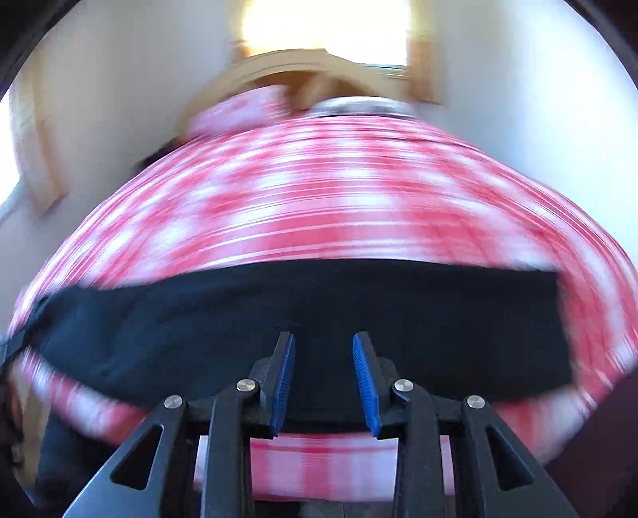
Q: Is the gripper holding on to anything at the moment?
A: No, its jaws are open and nothing is between them.
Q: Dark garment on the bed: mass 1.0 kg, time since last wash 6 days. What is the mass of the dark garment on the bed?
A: 1.0 kg
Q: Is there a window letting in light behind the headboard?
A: Yes, there is.
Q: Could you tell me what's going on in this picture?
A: An open gripper with blue-lined fingers faces a bed with a checked cover, where a dark garment is laid out in front of some pillows near a bright window.
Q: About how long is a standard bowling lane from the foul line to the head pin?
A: About 18 metres (60 feet)
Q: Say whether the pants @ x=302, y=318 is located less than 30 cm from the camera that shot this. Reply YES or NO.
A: YES.
